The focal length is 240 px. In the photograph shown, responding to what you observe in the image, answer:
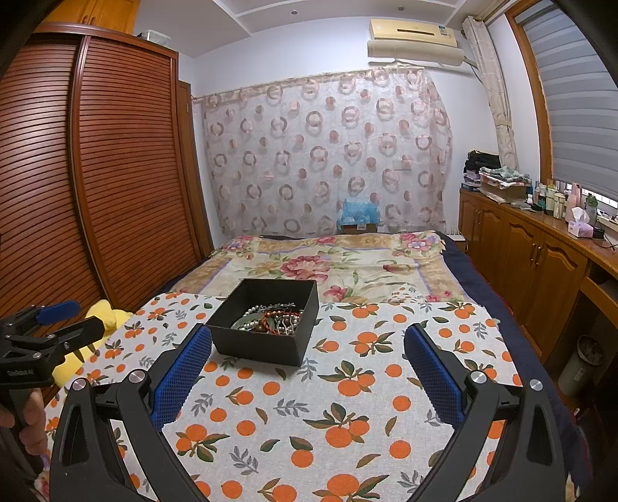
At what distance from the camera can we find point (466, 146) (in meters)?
1.636

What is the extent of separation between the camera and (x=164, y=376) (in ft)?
0.215

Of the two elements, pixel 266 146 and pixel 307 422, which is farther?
pixel 266 146

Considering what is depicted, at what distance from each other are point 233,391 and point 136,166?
113.7 cm

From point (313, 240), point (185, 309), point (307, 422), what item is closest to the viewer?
point (307, 422)

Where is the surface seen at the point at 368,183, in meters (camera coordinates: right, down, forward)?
(0.536, -0.689, 2.000)

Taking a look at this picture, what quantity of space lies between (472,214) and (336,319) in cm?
193.2

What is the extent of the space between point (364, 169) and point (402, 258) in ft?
3.647

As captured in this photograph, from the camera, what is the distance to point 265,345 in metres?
0.276

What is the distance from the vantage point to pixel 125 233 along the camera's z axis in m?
0.836

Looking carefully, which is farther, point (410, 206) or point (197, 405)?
point (410, 206)

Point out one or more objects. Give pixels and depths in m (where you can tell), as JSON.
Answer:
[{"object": "jewelry", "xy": [272, 318], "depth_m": 0.334}, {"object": "slatted wardrobe", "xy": [96, 173]}]

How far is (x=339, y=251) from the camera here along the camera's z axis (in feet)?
4.402

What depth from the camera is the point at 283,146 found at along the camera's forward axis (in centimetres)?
196.7

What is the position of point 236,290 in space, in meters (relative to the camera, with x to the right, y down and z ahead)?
(-0.116, 0.048, 0.370)

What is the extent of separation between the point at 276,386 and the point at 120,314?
0.672 metres

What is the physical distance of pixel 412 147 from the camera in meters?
1.752

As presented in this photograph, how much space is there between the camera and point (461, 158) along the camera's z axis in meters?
1.699
